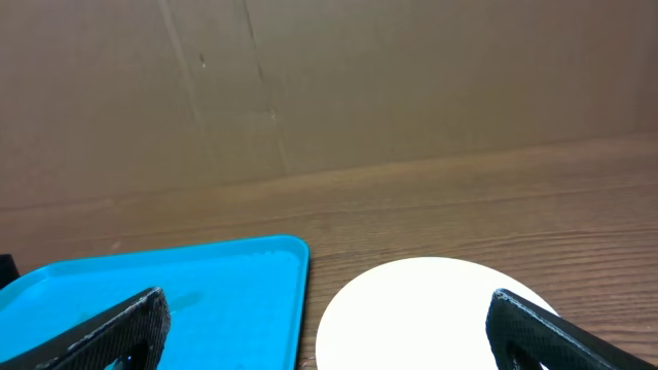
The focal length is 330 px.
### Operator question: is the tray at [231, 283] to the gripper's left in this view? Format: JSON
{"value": true}

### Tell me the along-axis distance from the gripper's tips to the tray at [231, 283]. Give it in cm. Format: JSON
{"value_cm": 23.0}

